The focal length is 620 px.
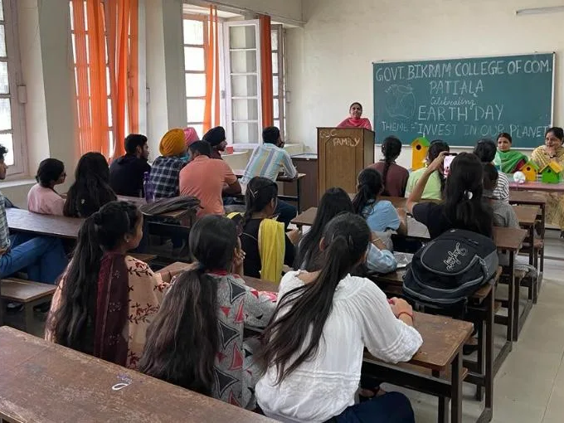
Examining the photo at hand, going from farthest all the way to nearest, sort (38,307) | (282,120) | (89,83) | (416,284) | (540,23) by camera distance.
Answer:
(282,120), (540,23), (89,83), (38,307), (416,284)

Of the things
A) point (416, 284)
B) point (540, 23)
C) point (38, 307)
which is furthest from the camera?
point (540, 23)

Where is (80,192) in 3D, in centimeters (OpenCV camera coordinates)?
(-130, -13, 400)

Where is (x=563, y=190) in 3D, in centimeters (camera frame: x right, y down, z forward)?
(220, -16, 484)

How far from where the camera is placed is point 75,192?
4024 millimetres

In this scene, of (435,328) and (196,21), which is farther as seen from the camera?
(196,21)

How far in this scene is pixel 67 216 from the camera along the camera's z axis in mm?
4098

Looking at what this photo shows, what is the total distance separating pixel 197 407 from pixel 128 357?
602 millimetres

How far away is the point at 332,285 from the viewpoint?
1.77 m

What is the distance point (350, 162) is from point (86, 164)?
9.31 feet

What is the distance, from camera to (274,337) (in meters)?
1.78

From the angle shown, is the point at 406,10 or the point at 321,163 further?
the point at 406,10

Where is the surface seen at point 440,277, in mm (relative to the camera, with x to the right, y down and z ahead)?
(685, 284, 2676)

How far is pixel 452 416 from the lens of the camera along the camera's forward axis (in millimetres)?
2211

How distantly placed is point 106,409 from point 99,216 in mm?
736

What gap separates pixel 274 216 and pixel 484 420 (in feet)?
5.49

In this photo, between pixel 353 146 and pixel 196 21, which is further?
pixel 196 21

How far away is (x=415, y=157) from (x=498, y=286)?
6.96 feet

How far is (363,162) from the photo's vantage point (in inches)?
235

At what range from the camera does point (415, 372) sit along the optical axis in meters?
2.68

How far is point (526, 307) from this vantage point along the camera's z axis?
4039 millimetres

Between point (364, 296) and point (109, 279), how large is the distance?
0.84m

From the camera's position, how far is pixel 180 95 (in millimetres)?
6439
